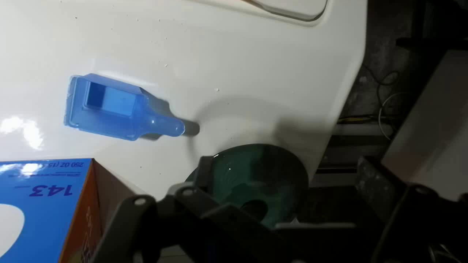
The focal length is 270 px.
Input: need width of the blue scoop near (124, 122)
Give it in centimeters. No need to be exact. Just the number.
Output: 7
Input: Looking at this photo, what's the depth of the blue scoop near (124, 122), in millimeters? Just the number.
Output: 332
